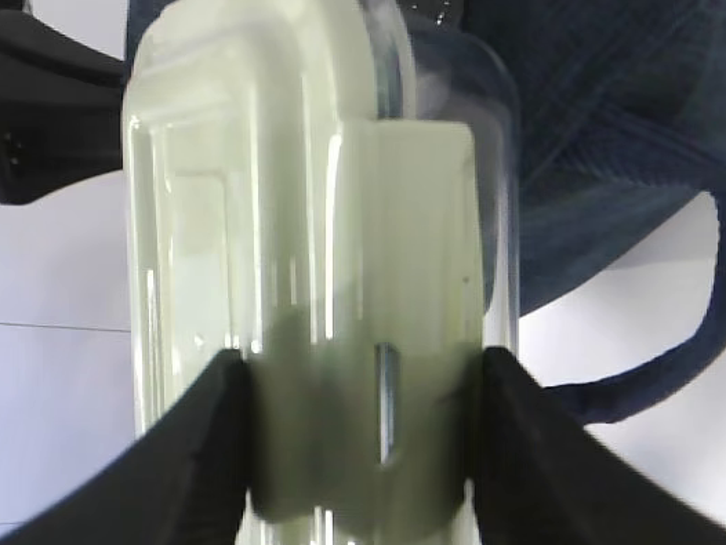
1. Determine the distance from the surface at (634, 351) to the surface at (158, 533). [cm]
~31.2 cm
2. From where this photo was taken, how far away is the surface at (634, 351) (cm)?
~33.9 cm
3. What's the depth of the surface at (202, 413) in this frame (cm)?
~9.5 cm
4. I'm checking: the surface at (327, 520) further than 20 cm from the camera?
No
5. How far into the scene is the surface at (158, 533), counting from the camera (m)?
~0.069 m
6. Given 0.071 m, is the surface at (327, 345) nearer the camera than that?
No
